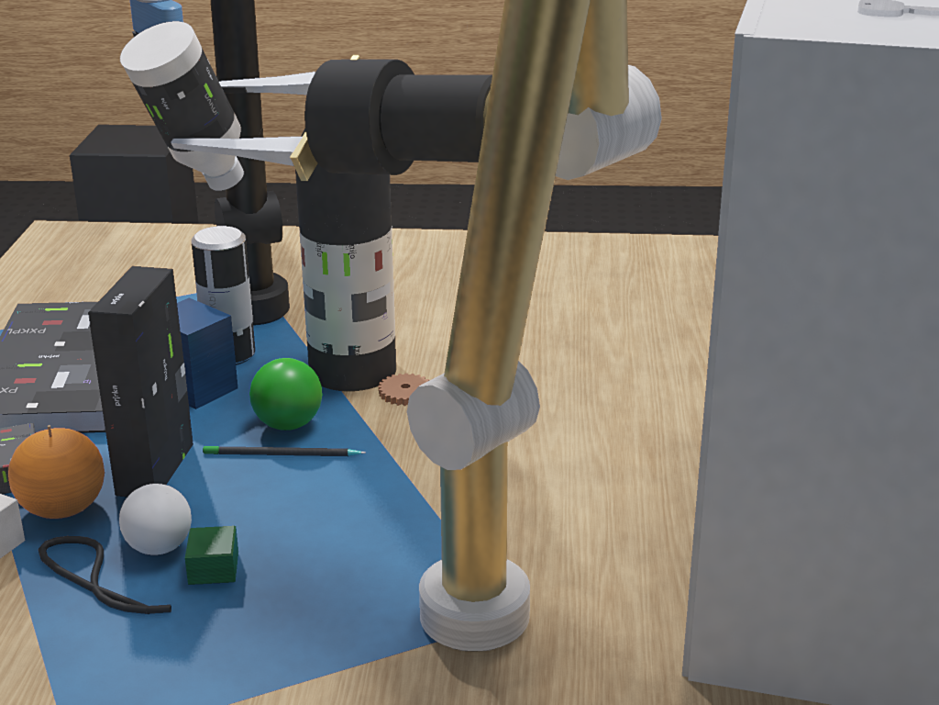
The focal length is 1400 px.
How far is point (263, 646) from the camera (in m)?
1.03
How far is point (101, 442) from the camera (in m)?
1.29
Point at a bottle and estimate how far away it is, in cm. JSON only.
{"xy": [183, 97], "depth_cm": 103.4}
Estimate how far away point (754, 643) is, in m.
0.97
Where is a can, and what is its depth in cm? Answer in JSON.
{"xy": [226, 282], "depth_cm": 137.0}
